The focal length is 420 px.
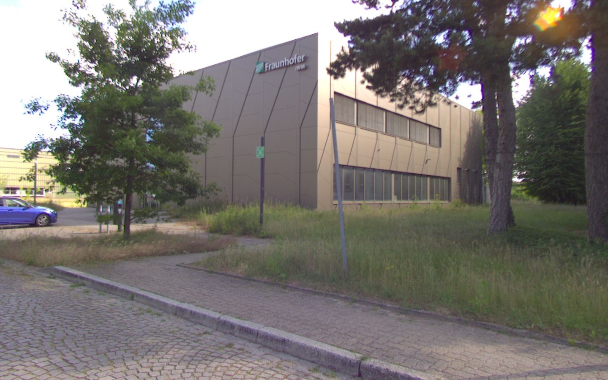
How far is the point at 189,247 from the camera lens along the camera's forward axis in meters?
10.6

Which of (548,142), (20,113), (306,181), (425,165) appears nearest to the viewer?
(20,113)

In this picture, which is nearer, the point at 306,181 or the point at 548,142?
the point at 306,181

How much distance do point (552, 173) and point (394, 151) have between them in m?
23.0

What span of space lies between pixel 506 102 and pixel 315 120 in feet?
38.4

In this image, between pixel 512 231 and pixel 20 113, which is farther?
pixel 512 231

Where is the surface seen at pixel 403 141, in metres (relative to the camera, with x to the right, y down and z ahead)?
(7.15, -3.39, 31.08)

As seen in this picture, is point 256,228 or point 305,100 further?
point 305,100

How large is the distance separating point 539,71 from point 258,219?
11657 millimetres

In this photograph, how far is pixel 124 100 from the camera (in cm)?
1034

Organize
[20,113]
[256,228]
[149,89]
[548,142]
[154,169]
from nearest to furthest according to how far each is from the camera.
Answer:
[20,113] < [149,89] < [154,169] < [256,228] < [548,142]

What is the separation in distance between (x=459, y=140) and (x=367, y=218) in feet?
80.3

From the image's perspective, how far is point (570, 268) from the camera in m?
7.78

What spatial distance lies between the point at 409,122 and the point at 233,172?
13997 millimetres

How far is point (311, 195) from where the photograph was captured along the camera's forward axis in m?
22.8

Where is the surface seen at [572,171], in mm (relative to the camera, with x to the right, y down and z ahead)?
(27077, -1802, 44814)

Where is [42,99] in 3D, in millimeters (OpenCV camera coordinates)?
(-6418, -2144, 9853)

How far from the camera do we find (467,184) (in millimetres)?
42537

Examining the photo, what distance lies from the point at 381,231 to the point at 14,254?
460 inches

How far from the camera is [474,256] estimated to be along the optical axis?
7.88 m

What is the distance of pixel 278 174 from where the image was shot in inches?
958

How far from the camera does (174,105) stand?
10.8m

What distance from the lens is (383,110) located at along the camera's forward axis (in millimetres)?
28880
